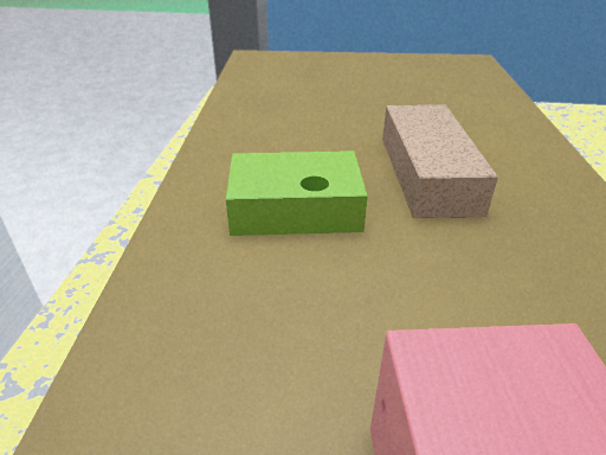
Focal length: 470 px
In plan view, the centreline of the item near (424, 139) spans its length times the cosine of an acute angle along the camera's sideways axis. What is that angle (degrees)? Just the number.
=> 88
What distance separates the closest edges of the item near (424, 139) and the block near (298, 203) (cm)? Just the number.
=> 3.2
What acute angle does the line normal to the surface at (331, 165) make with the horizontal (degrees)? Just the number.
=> 90
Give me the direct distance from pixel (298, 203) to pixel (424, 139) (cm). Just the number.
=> 10.4
